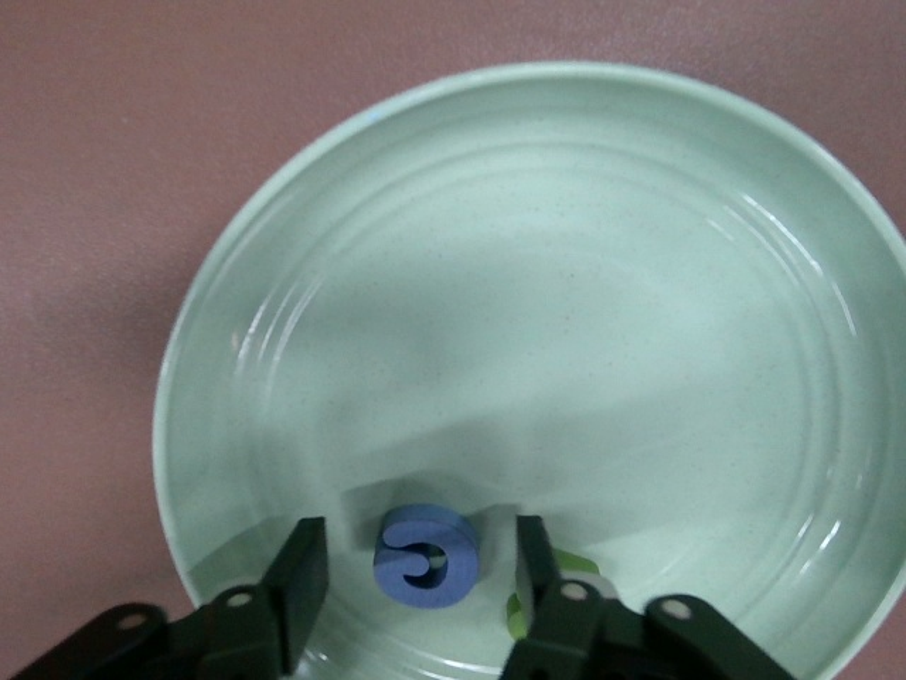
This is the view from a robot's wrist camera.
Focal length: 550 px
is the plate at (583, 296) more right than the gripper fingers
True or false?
True.
